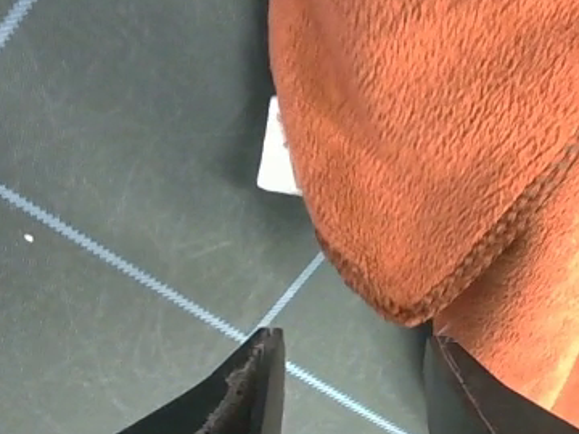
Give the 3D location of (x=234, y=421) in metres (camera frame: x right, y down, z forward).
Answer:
(-0.008, 0.030, 0.093)

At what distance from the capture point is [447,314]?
182 millimetres

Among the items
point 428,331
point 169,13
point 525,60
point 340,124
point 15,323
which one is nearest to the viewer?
point 525,60

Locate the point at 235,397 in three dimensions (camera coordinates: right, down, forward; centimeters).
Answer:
(-0.9, 2.9, 10.1)

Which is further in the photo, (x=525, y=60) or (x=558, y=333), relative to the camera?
(x=558, y=333)

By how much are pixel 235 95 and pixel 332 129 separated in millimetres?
41

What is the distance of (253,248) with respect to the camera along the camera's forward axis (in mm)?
205

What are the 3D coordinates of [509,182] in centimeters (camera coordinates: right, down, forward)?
(5.2, -0.8, 14.6)

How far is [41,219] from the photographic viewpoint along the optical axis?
19.2 cm

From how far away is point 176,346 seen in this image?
211 millimetres

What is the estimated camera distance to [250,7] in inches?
7.16

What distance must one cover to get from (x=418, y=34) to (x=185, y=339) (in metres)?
0.12

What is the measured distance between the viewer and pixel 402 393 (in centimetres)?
23.2

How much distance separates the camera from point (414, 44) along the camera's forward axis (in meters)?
0.14

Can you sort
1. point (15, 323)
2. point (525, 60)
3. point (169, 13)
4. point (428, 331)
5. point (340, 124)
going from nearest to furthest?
point (525, 60) < point (340, 124) < point (169, 13) < point (15, 323) < point (428, 331)

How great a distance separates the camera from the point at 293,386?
0.22m

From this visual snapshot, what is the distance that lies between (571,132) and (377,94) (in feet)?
0.15

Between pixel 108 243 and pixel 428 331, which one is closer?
pixel 108 243

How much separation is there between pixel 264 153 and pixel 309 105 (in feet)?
0.10

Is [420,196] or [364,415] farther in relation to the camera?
[364,415]

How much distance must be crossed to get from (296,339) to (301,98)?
9.1 cm

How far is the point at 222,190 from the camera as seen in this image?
19.7 centimetres

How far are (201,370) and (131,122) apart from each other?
85 millimetres
